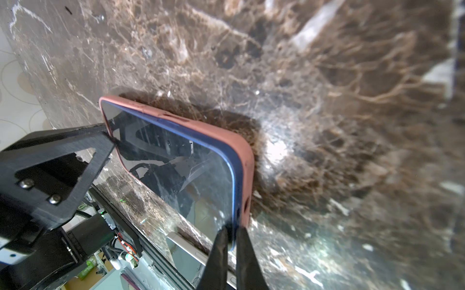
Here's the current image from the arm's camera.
(1) Please estimate the fingertips' distance from the salmon-pink soft case at (242, 161). [inches] A rough figure will do. Format: JSON
Solution: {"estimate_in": 2}
